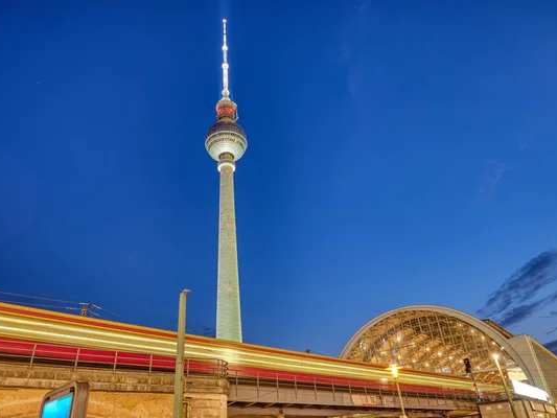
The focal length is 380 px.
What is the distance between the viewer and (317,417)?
28502mm

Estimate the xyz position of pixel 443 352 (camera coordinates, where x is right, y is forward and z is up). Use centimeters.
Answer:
(2931, 6897, -2562)

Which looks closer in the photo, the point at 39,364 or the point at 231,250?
the point at 39,364

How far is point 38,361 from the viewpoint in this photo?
15.7 meters

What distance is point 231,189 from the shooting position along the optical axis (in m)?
78.5

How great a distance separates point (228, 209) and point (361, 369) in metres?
47.6

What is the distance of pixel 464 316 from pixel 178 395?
58165 millimetres

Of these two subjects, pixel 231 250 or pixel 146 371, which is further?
pixel 231 250

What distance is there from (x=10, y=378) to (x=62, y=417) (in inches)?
503

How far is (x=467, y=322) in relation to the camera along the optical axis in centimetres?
5812

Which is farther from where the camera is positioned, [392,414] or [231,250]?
[231,250]

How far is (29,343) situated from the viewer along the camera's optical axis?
15.2 m

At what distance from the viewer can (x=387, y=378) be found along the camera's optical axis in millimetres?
32710

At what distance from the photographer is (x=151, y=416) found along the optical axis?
15829 millimetres

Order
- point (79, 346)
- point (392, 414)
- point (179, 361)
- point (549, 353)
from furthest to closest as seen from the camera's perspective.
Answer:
point (549, 353) > point (392, 414) > point (79, 346) > point (179, 361)

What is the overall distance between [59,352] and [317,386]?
16.8 meters

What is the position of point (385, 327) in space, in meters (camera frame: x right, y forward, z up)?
(18.15, 65.92, -20.32)

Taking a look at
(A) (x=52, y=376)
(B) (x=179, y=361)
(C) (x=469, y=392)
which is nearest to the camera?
(B) (x=179, y=361)

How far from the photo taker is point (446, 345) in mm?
66321

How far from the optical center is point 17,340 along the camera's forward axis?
1502cm

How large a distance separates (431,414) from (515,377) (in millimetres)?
26940

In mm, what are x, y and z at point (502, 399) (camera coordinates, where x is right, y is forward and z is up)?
(21284, 37132, -18215)

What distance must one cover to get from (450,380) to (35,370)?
139 ft
